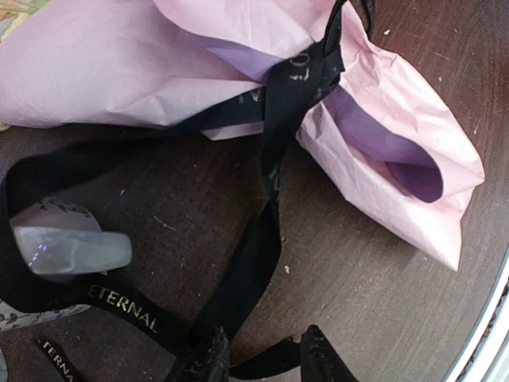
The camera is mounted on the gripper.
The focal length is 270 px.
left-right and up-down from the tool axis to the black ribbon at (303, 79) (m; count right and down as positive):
(0.018, -0.090)
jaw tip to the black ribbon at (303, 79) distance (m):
0.113
